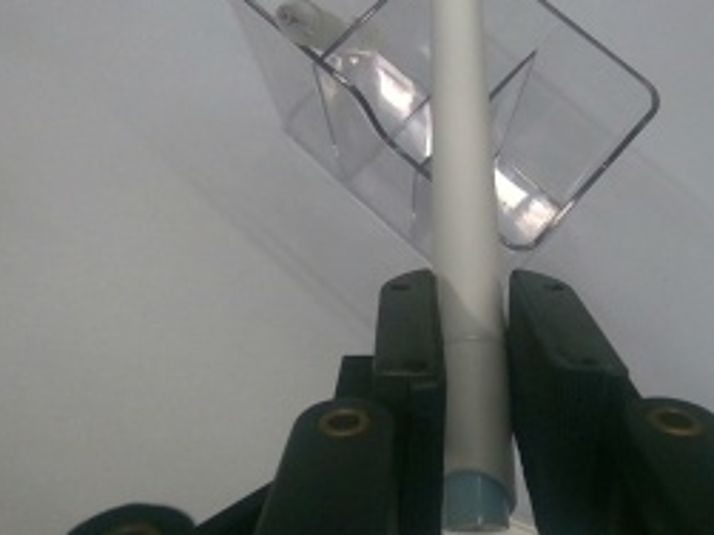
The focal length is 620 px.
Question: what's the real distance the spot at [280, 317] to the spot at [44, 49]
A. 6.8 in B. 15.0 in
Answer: A

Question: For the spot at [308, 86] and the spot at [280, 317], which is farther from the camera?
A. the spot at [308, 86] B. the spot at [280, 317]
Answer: B

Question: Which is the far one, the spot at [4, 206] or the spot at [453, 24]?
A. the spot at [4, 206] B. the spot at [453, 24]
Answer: A

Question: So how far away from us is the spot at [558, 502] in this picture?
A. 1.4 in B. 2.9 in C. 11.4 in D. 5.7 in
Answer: B

